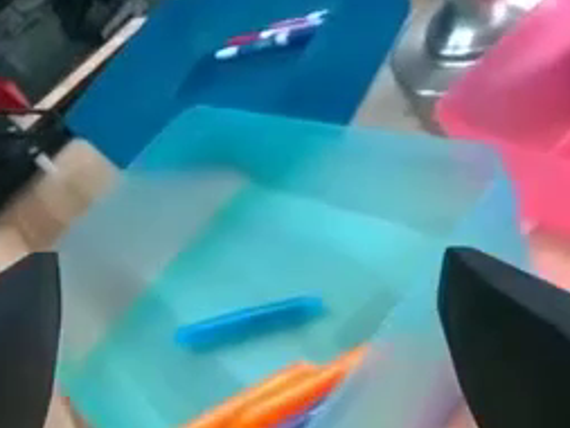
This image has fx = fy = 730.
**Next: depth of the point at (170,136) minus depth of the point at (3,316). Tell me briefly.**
39.9 cm, approximately.

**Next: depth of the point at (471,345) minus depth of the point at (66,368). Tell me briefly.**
-36.3 cm, approximately.

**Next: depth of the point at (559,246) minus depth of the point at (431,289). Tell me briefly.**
4.8 cm, approximately.

